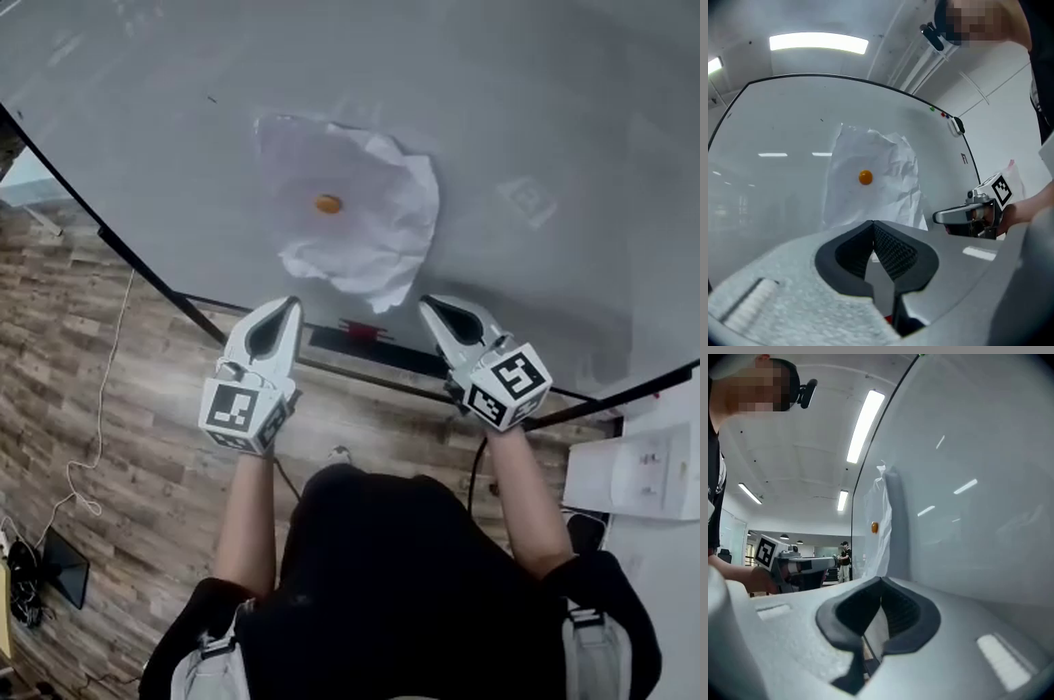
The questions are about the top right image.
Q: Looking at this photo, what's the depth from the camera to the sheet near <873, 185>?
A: Roughly 222 mm from the viewpoint.
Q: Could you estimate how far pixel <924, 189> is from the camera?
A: 282 mm, roughly.
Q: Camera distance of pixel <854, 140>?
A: It's roughly 239 mm from the lens.
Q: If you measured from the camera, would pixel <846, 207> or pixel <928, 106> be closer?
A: Pixel <846, 207>, I think.
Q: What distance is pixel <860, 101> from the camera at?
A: 293 mm.
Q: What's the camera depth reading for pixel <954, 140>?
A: Depth: 467 mm.
